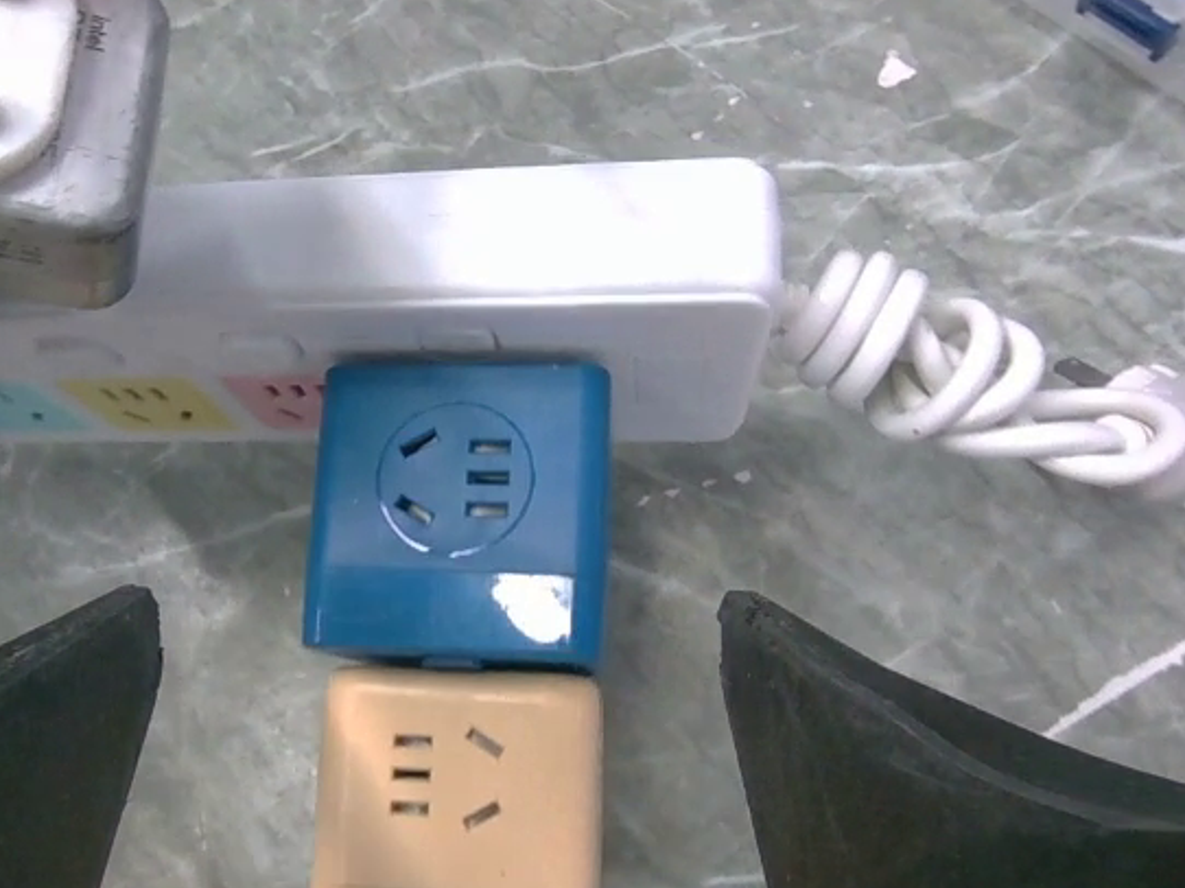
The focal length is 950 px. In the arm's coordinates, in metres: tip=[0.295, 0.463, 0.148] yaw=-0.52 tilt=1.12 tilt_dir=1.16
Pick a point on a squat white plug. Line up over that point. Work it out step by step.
Squat white plug: at (1162, 394)
Spot straight below the gripper: (486, 632)
Error right in the picture: about 0.148 m
Error up in the picture: about 0.056 m
Picture right, in the arm's axes = (cos(yaw), sin(yaw)) = (cos(-0.52), sin(-0.52)) = (0.868, -0.497)
Picture up, in the arm's axes = (-sin(yaw), cos(yaw)) = (0.497, 0.868)
Move = error right * picture right + error up * picture up = 0.148 * (0.868, -0.497) + 0.056 * (0.497, 0.868) = (0.156, -0.025) m
New position = tip + move = (0.295, 0.463) + (0.156, -0.025) = (0.451, 0.438) m
Distance to move = sqrt(0.156^2 + (-0.025)^2) = 0.158 m
Already lined up (within 0.02 m)? 0.158 >= 0.02, so no
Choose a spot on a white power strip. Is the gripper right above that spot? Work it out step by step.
White power strip: at (403, 215)
Spot straight below the gripper: (486, 632)
Error right in the picture: about -0.009 m
Error up in the picture: about 0.077 m
Picture right, in the arm's axes = (cos(yaw), sin(yaw)) = (cos(-0.52), sin(-0.52)) = (0.868, -0.497)
Picture up, in the arm's axes = (-sin(yaw), cos(yaw)) = (0.497, 0.868)
Move = error right * picture right + error up * picture up = -0.009 * (0.868, -0.497) + 0.077 * (0.497, 0.868) = (0.030, 0.071) m
New position = tip + move = (0.295, 0.463) + (0.030, 0.071) = (0.325, 0.534) m
Distance to move = sqrt(0.030^2 + 0.071^2) = 0.077 m
Lined up (within 0.02 m)? 0.077 >= 0.02, so no
